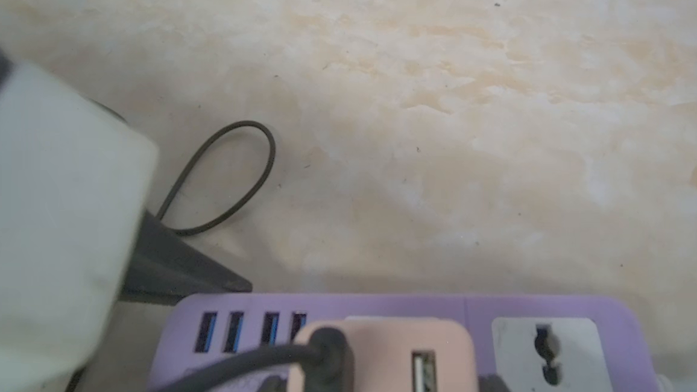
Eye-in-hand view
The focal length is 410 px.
Which answer, right or left, is the mistaken side of the gripper where the power strip at pixel (566, 348) sits in the camera view?
left
Which side edge of the image, left or right, would the power strip at pixel (566, 348) reach if pushed sideways along the longest route out?
left
